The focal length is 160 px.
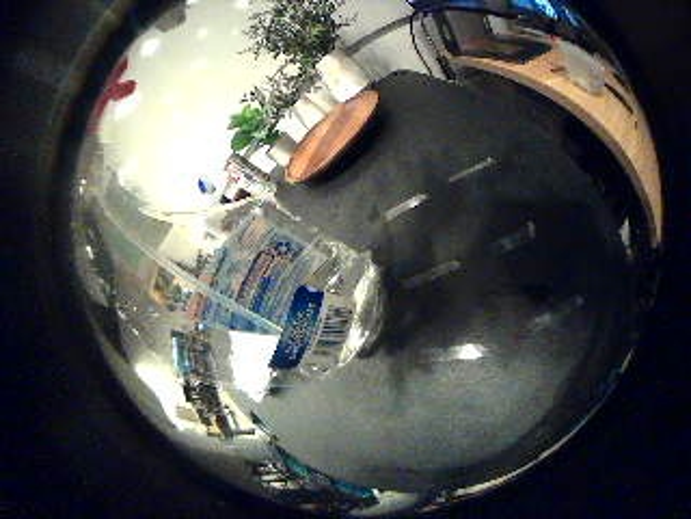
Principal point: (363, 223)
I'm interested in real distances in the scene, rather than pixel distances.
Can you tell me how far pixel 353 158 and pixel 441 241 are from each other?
20.5 cm

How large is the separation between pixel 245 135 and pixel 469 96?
1.755 feet

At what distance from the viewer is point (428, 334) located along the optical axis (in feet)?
0.33

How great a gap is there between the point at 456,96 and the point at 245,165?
0.52m

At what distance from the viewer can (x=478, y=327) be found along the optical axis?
0.271 ft

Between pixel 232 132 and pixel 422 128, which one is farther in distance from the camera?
pixel 232 132

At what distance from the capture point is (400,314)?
118mm

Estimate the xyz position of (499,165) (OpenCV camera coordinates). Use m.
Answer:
(0.120, -0.049, 0.118)

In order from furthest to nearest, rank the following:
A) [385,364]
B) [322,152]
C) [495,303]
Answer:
[322,152], [385,364], [495,303]

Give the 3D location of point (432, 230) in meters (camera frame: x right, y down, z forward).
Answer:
(0.055, 0.010, 0.134)

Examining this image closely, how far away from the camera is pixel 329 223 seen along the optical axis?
222 mm

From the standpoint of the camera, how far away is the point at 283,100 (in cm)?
32.7

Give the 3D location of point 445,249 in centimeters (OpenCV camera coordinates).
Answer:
(6.1, 2.5, 12.1)

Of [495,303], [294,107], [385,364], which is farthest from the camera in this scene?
[294,107]

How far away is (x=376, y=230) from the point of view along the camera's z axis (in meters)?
0.17

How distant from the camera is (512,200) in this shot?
0.334 ft

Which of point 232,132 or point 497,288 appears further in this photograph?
point 232,132

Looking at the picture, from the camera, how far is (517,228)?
0.304 feet

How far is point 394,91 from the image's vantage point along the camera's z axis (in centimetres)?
32.2

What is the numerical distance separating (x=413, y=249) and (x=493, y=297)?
0.07 m

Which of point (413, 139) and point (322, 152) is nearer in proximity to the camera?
point (413, 139)

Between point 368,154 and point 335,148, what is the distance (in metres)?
0.05

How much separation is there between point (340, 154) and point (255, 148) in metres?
0.36
